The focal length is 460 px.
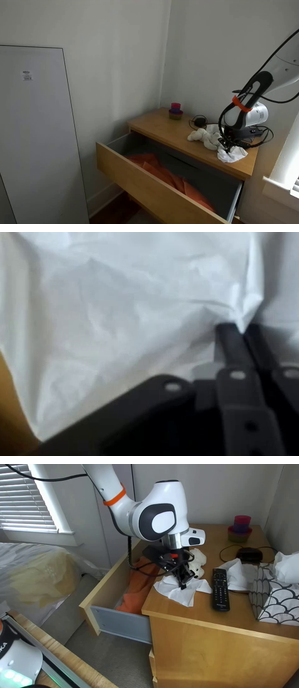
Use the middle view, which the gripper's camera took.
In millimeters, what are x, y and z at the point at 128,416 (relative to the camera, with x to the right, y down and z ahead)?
(-5, 17, 109)

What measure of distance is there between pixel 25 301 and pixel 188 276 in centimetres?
5.9

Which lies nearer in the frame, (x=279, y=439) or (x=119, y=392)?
(x=279, y=439)

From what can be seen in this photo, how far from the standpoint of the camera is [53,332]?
6.70 inches

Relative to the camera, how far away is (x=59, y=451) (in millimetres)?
98

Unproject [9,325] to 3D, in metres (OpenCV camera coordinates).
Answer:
(-0.051, -0.007, 0.168)

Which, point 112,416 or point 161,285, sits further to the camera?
point 161,285

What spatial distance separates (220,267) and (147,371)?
47 millimetres

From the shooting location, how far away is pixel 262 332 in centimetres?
15.8

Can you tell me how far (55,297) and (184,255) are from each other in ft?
0.163

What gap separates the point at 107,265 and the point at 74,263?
1.2 centimetres

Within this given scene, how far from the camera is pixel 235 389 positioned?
4.74 inches

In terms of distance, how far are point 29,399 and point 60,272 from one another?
0.163ft

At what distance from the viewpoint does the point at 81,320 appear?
16.8 centimetres

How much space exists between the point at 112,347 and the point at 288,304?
0.063 metres

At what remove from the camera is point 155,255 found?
154mm

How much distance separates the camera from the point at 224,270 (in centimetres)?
15.3

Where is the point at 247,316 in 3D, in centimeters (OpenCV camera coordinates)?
(3.3, -0.9, 15.4)

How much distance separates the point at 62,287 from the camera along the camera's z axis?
0.541ft

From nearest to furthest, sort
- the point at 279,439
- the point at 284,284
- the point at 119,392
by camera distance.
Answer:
the point at 279,439
the point at 284,284
the point at 119,392

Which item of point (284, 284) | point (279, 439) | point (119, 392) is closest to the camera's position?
point (279, 439)

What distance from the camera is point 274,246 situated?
14.8 centimetres

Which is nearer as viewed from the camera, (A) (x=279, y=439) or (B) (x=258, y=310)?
(A) (x=279, y=439)
